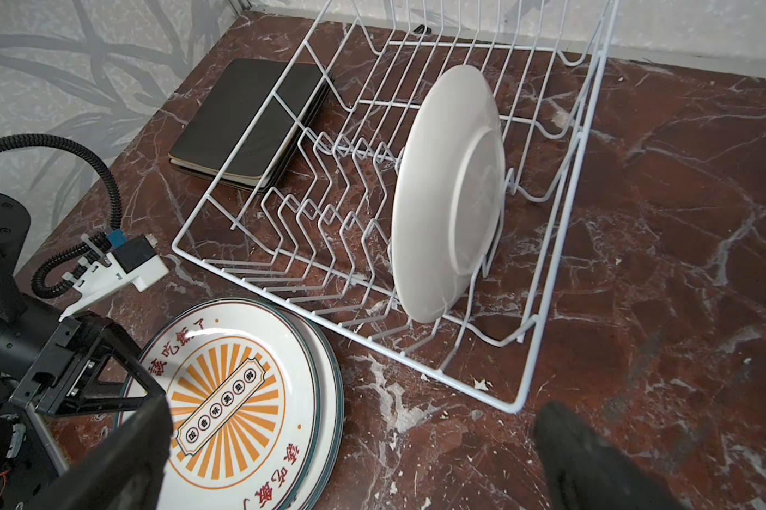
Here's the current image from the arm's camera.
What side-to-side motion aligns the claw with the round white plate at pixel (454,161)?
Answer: Right by 0.077 m
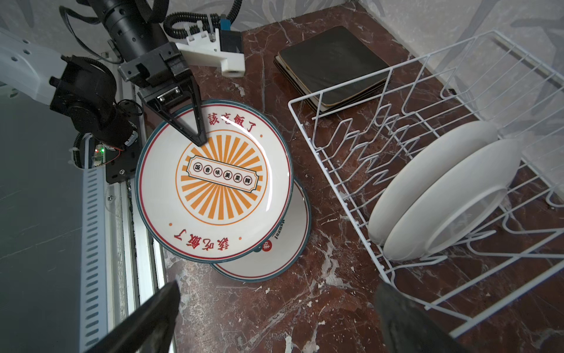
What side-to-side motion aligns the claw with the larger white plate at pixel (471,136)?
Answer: Right by 0.212 m
